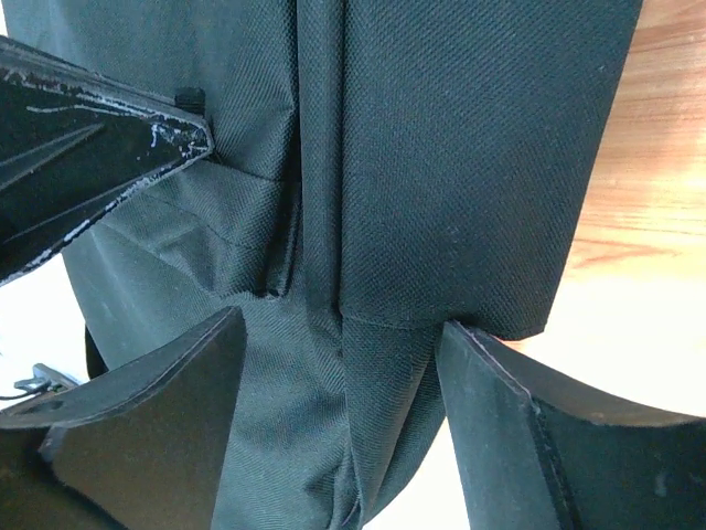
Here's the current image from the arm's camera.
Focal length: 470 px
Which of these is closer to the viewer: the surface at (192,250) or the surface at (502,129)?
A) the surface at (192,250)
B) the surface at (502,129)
B
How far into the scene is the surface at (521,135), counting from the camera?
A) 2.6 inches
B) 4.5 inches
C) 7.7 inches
B
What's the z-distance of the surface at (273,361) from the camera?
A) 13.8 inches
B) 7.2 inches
B
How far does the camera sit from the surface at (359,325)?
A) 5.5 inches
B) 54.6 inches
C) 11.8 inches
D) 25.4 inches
A
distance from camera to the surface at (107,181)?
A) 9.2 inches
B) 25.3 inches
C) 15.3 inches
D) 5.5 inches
D
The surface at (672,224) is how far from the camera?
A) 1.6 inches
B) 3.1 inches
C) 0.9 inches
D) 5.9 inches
D
